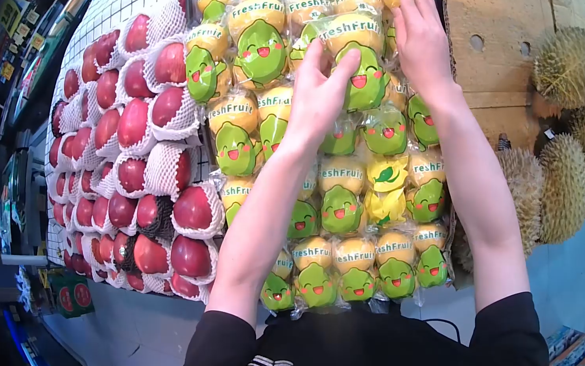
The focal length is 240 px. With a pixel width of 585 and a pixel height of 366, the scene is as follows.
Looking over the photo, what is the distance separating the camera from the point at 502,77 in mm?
332

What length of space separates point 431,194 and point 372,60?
22.5cm

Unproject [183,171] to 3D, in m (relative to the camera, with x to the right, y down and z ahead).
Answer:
(-0.196, -0.018, 0.399)

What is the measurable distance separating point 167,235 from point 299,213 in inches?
10.12

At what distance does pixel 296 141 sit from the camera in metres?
0.250

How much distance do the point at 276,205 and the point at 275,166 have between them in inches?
1.80

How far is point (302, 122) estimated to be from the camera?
244mm

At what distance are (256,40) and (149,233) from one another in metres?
0.382

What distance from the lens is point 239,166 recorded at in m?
0.355

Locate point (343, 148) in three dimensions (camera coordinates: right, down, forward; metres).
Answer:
(0.075, -0.052, 0.353)

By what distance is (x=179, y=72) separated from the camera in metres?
0.345

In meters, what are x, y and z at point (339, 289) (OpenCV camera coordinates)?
(0.077, 0.190, 0.393)

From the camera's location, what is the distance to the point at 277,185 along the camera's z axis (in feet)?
0.863

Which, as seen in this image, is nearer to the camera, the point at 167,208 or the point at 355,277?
the point at 355,277

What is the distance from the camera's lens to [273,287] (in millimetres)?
396

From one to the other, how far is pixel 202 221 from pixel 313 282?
0.209 metres

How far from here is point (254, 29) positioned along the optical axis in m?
0.277

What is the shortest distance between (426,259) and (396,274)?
58mm

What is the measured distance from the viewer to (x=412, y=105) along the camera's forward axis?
0.298 meters

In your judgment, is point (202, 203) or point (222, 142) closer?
point (222, 142)
